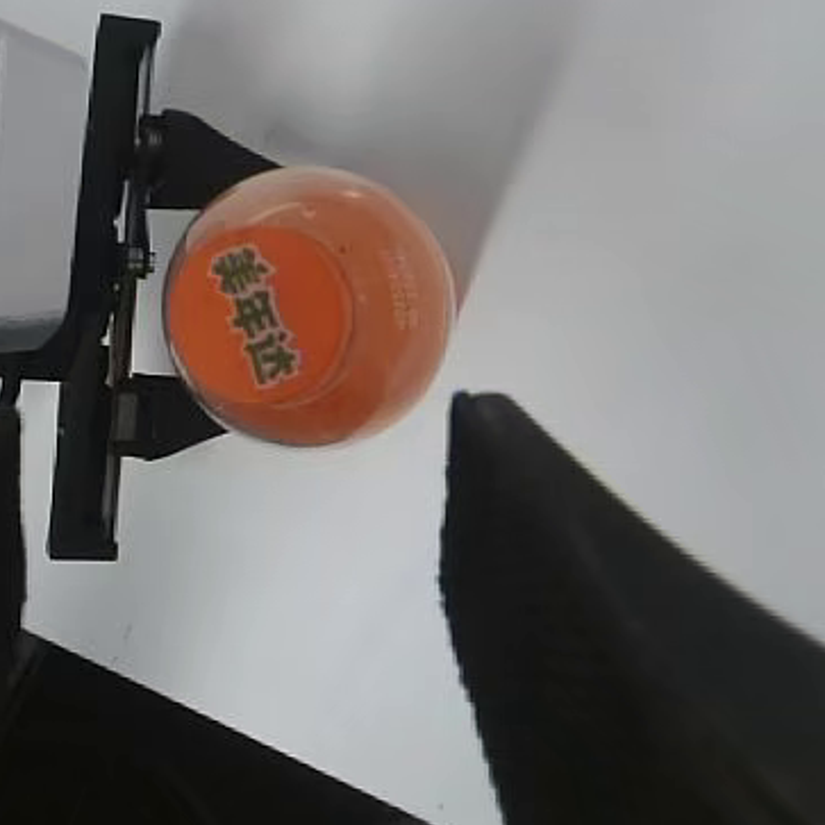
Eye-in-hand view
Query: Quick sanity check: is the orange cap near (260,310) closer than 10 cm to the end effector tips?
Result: Yep.
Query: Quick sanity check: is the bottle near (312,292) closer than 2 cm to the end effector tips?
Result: Nope.
